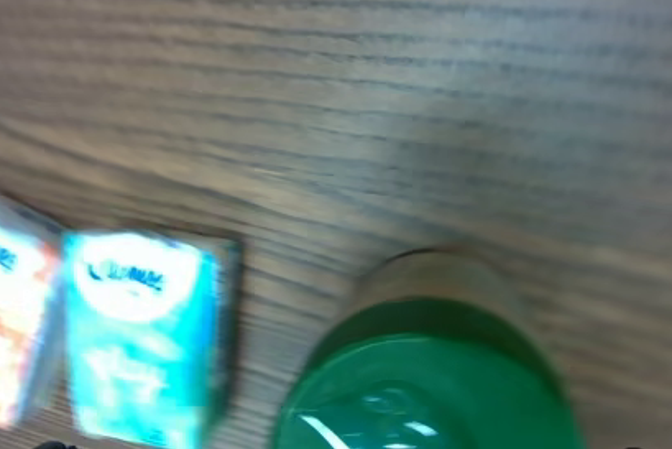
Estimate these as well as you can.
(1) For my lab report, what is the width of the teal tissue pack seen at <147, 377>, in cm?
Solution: 5 centimeters.
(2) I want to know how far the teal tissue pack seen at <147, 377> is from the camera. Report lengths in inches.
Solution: 7 inches.
